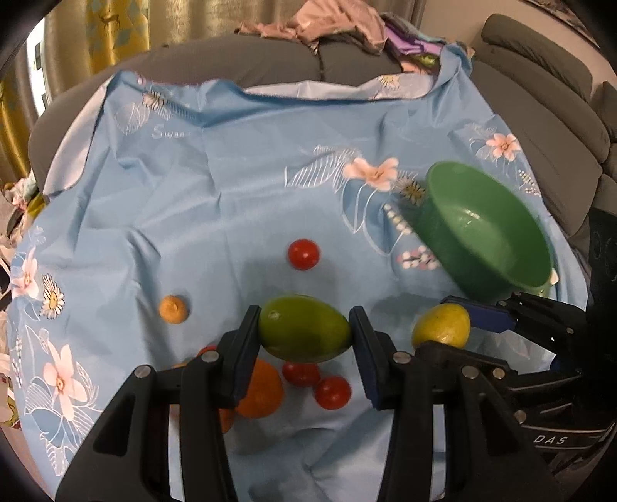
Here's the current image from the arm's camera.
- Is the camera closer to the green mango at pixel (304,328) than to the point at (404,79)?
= yes
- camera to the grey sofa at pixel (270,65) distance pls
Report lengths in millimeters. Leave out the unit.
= 407
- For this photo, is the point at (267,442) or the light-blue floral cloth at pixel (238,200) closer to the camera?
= point at (267,442)
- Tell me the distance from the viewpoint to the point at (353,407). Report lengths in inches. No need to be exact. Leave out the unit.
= 6
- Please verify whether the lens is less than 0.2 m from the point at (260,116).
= no
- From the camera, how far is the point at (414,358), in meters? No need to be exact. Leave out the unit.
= 0.07
